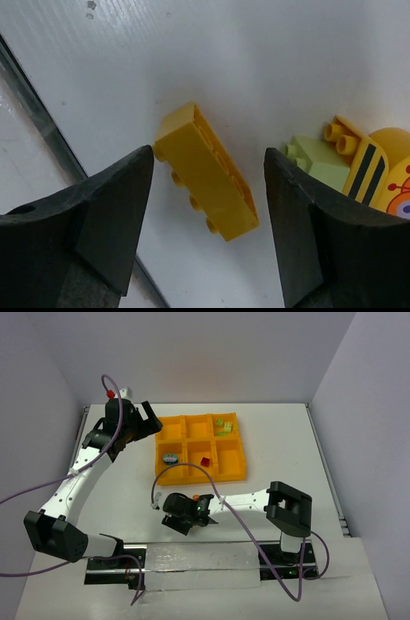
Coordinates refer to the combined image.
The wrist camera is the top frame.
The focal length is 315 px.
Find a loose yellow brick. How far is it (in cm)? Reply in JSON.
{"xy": [206, 171], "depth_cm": 14.0}
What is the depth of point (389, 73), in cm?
16.3
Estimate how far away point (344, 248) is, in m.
0.053
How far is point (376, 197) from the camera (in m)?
0.151
